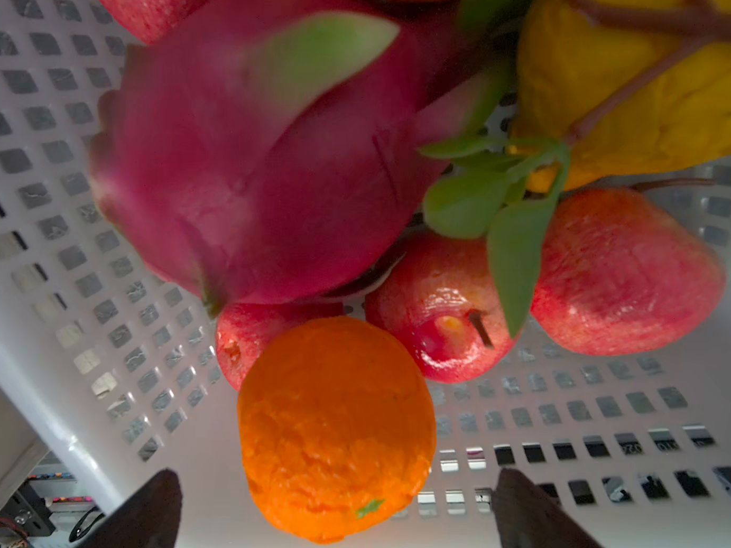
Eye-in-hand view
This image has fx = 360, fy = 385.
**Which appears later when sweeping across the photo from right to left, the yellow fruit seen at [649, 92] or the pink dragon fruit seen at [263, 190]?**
The pink dragon fruit

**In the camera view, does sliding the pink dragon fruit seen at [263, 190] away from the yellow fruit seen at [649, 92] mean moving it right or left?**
Left

